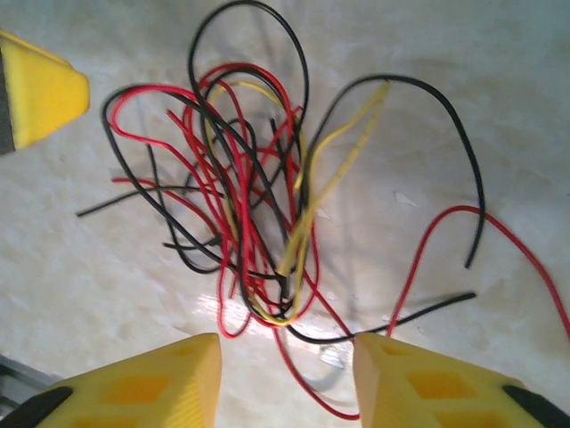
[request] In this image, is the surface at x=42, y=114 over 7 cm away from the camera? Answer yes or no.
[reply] yes
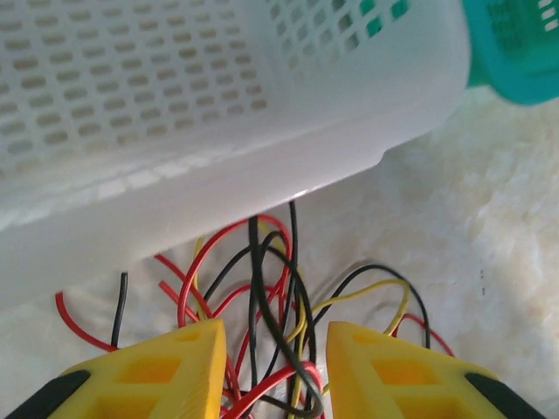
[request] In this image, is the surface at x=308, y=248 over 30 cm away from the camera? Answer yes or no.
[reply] no
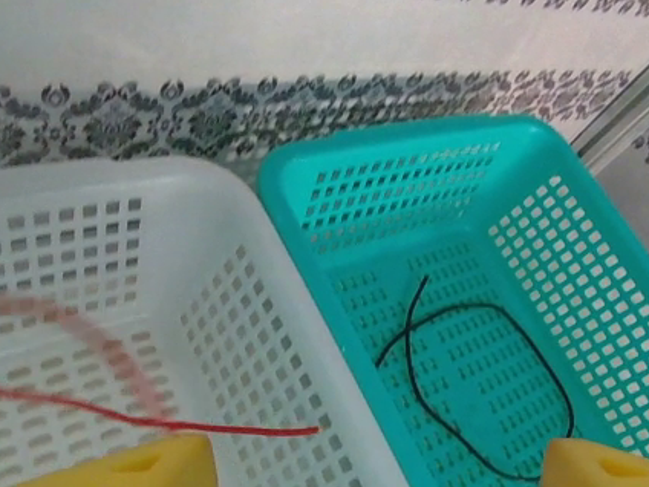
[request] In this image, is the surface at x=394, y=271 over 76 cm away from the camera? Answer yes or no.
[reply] no
